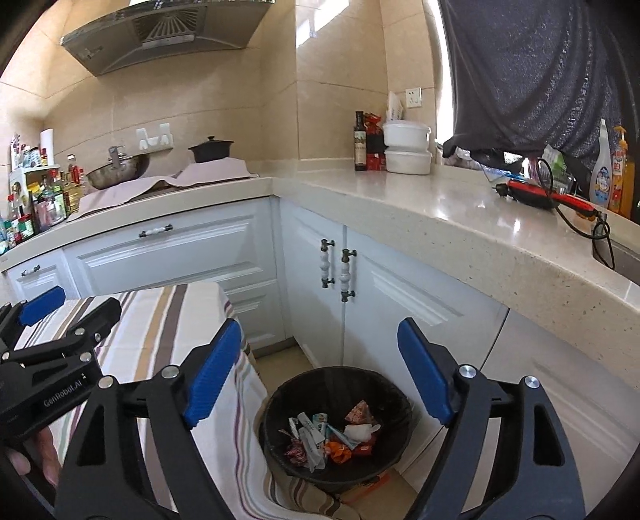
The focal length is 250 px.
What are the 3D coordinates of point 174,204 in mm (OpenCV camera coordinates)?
(-440, -163, 638)

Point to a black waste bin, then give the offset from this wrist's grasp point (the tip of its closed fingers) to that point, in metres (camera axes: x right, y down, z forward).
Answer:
[384, 384], offset (0.130, 0.220, 0.312)

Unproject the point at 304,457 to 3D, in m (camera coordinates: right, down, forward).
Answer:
(-0.031, 0.387, 0.361)

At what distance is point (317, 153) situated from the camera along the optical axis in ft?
2.899

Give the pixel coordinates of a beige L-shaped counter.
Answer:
(440, 207)

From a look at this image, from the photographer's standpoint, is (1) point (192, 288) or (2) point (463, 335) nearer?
(2) point (463, 335)

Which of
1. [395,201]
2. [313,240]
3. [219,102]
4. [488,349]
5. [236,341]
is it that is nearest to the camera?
[236,341]

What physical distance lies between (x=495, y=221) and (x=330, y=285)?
421 mm

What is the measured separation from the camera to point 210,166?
806 mm

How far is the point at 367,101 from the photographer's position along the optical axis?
0.890m

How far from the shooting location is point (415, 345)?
0.096m

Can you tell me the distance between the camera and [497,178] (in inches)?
22.99

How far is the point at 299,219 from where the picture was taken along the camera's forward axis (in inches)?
27.39

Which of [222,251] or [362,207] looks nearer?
[362,207]

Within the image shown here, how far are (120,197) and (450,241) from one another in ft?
2.965

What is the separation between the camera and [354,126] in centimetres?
90.6

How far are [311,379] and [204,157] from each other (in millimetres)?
891

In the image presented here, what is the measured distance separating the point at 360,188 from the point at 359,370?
0.375m

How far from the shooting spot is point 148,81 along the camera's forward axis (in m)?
0.780

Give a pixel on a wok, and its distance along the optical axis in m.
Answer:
(116, 169), 0.630 m
